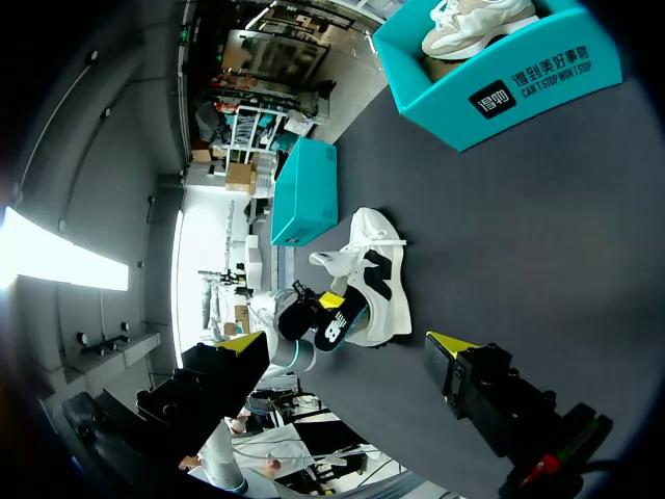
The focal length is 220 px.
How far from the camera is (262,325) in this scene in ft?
1.703

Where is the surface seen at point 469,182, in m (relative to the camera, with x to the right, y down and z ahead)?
(0.191, -0.115, 0.290)

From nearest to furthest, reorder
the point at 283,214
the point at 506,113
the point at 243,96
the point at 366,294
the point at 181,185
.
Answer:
the point at 506,113, the point at 366,294, the point at 283,214, the point at 243,96, the point at 181,185

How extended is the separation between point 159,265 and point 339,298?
5.027 metres

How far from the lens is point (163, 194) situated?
3552 millimetres

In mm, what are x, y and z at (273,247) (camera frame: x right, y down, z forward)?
(-547, -61, 1573)

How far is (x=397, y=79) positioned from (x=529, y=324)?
0.393 meters

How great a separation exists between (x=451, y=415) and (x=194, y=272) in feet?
16.144

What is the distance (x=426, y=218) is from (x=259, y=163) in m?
3.008

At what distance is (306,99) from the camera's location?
2.705 meters

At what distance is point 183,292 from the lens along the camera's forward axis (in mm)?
3657

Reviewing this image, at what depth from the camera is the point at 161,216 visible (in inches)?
138.38

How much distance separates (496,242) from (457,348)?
0.794ft

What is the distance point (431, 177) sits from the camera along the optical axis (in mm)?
358

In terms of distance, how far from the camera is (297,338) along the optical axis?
0.425 meters

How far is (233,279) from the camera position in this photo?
72.34 inches

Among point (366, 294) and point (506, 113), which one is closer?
point (506, 113)

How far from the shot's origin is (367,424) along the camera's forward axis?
0.468 meters

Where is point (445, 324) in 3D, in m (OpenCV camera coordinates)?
(0.161, 0.113, 0.320)

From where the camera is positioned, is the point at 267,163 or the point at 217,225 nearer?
the point at 267,163

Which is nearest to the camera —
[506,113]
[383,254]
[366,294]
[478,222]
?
[506,113]

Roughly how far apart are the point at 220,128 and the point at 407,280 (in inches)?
152.19

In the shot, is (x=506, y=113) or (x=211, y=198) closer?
(x=506, y=113)
